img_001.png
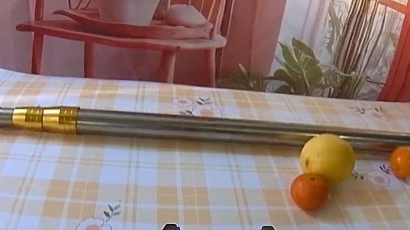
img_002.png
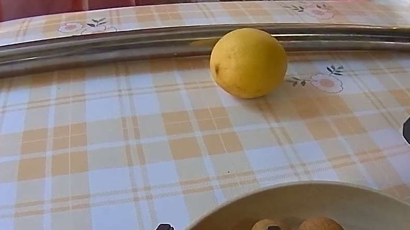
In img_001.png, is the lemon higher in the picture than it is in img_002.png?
No
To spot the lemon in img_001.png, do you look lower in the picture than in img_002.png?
Yes
